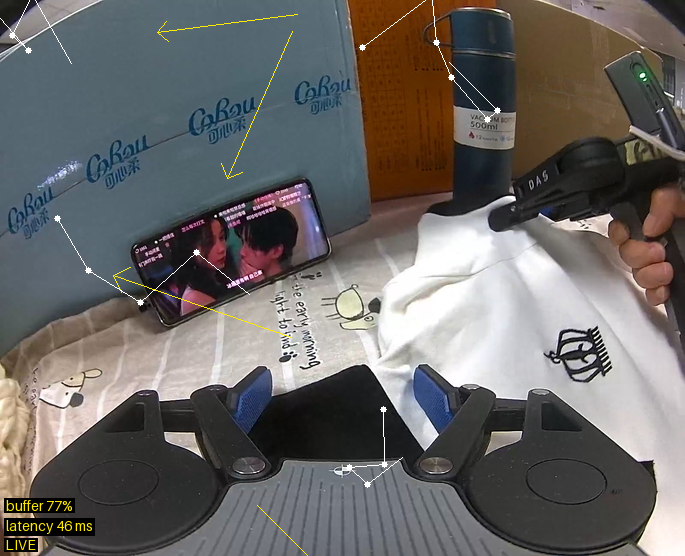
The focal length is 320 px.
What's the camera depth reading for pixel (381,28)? 24.7 cm
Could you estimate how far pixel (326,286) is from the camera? 25.0 cm
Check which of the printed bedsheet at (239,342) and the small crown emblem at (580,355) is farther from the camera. the printed bedsheet
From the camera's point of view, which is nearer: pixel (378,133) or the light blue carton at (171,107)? the light blue carton at (171,107)
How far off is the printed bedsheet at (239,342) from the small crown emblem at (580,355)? 22.0 cm
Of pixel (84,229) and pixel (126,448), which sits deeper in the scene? pixel (84,229)
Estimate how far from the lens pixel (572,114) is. 32.1 cm
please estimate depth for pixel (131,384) 18.6 cm
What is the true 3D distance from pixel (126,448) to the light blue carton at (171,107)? 22.8 cm
